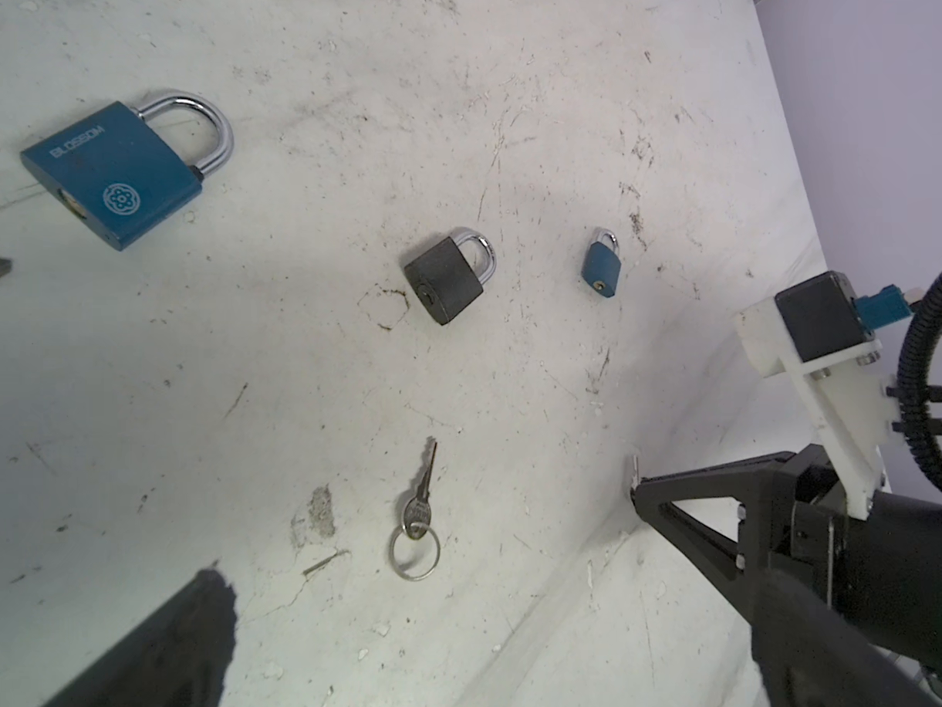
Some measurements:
Are the jaws located right of the large blue padlock seen at x=117, y=173 in this frame? Answer: yes
How should the black padlock seen at x=448, y=277 be displaced, using the camera's left/right, up/down and forward/back directions, so that it sits where the small blue padlock seen at x=600, y=265 is? Answer: right by 8.8 centimeters / up by 1.1 centimeters / forward by 7.8 centimeters
i'm wondering: would 19 centimeters forward take the fingertips past the large blue padlock seen at x=117, y=173? Answer: yes
In the photo, which way is toward the large blue padlock seen at x=117, y=173 for the gripper, vertically speaking? Answer: up
